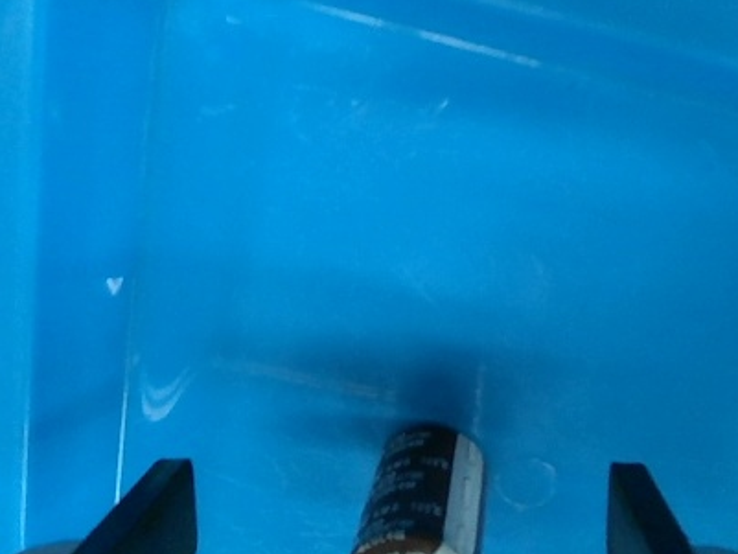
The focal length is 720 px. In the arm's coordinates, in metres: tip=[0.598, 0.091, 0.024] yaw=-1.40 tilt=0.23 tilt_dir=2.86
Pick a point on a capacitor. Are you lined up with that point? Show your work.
Capacitor: at (424, 530)
Spot straight below the gripper: (400, 504)
Error right in the image ≈ 0.006 m
Error up in the image ≈ 0.000 m
Image right, in the arm's axes = (cos(yaw), sin(yaw)) = (cos(-1.40), sin(-1.40)) = (0.170, -0.985)
Image up, in the arm's axes = (-sin(yaw), cos(yaw)) = (0.985, 0.170)
Move = error right * image right + error up * image up = 0.006 * (0.170, -0.985) + 0.000 * (0.985, 0.170) = (0.001, -0.006) m
Target = tip + move = (0.598, 0.091) + (0.001, -0.006) = (0.599, 0.085) m
Length of the move = sqrt(0.001^2 + (-0.006)^2) = 0.006 m
Lined up (within 0.02 m)? 0.006 < 0.02, so yes
